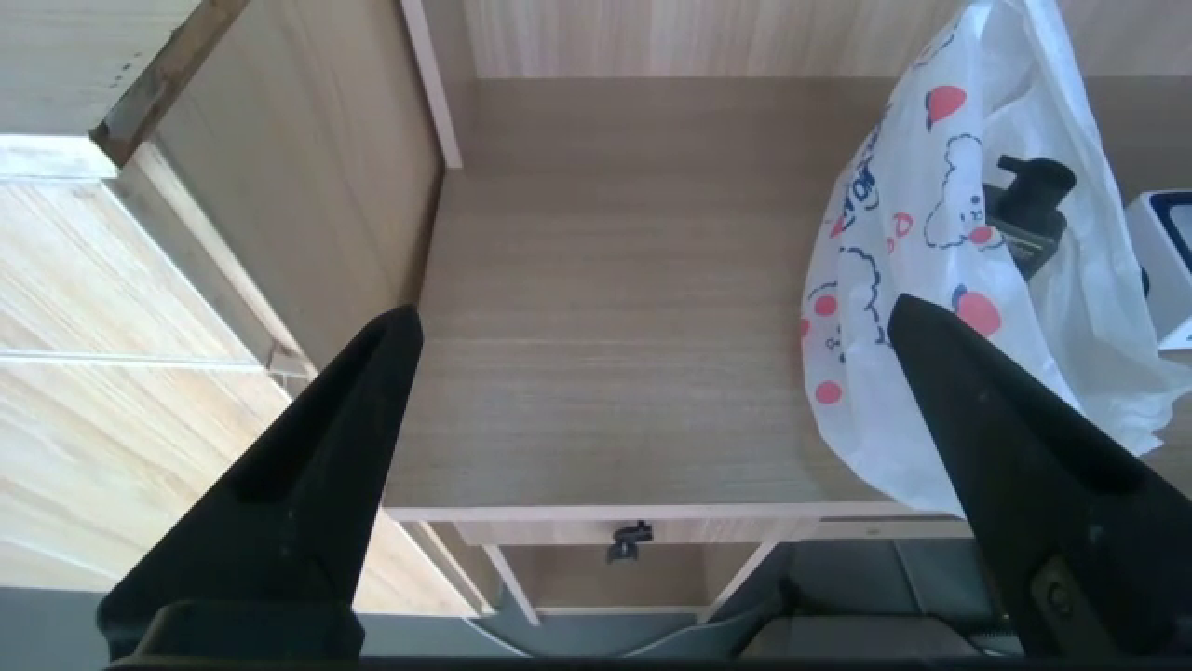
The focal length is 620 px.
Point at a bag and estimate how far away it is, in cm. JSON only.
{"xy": [924, 258], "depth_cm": 35.2}
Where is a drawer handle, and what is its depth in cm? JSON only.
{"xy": [630, 534], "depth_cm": 45.0}
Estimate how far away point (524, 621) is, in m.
1.044
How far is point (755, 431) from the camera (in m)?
0.442
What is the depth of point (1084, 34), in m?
0.645
